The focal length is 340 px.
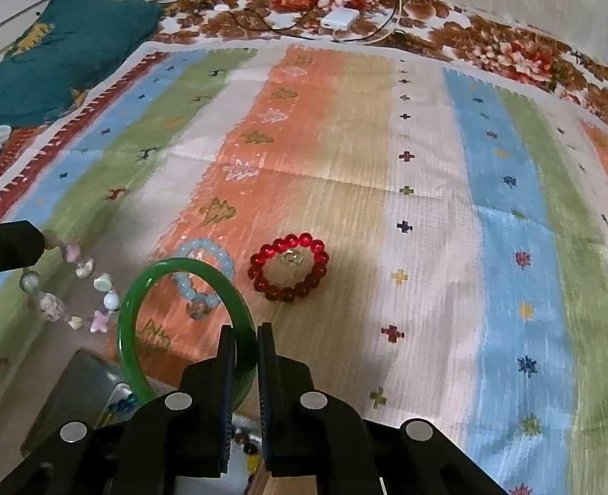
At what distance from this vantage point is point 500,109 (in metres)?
0.50

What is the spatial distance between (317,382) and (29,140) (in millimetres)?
662

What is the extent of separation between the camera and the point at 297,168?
38.5 centimetres

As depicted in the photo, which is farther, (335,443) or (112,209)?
(112,209)

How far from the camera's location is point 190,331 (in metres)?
0.26

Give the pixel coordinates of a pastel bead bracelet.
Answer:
(70, 294)

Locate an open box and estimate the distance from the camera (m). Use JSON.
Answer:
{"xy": [76, 391], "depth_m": 0.175}

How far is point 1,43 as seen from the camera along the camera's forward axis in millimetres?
518

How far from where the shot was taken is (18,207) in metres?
0.36

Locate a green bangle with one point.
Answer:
(137, 303)

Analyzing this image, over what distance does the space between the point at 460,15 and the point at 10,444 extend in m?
1.17

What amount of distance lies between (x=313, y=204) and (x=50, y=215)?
334mm

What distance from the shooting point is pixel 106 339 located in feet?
0.82

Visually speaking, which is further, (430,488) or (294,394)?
(294,394)

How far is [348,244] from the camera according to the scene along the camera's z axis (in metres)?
0.32

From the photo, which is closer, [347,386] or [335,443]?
[335,443]

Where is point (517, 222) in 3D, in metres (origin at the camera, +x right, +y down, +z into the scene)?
(0.249, -0.030, 0.334)

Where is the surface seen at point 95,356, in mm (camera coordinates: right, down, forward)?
(-133, 71, 180)

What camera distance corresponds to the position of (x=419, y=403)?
0.22 metres

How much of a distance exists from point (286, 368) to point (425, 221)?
27.9 cm
